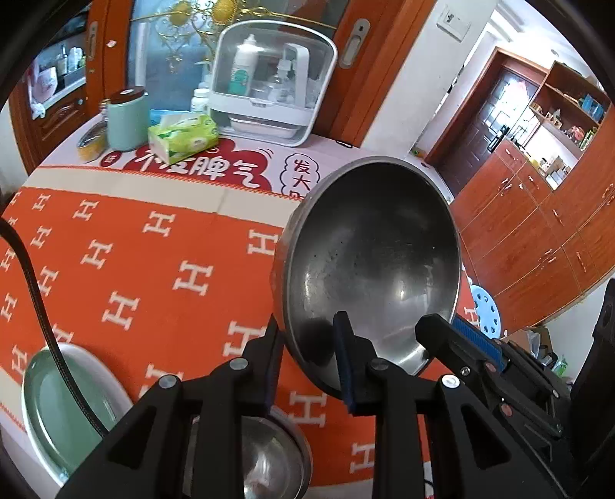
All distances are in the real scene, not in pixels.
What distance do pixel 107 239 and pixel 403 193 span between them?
0.392m

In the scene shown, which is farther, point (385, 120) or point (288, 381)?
point (385, 120)

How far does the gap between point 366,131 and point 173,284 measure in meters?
0.636

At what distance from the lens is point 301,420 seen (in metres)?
0.232

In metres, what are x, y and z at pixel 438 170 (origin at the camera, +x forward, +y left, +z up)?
(2.779, -1.863, 1.265)

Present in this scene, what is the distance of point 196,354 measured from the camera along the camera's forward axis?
9.43 inches

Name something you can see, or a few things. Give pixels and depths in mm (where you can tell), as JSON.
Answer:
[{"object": "white storage box", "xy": [268, 103], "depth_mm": 416}, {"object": "orange cloth", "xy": [153, 268], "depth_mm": 277}, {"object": "green canister", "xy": [127, 119], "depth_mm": 321}, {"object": "tissue pack", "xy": [182, 136], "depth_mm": 369}, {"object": "pale green plate", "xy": [57, 414]}]

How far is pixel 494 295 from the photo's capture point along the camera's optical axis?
1.360 metres

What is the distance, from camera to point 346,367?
79 millimetres

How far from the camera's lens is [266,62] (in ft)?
1.230

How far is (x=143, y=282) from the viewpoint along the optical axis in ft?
0.858

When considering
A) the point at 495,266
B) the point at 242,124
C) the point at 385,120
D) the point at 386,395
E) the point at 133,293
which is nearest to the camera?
the point at 386,395

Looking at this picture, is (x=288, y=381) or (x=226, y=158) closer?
(x=288, y=381)

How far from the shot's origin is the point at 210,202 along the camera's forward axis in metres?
0.367

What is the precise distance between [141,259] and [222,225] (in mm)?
138

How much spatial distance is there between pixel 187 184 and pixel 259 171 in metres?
0.147

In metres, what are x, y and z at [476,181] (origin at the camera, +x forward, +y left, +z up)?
(1.642, -1.540, 0.712)

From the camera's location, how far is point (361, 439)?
231mm
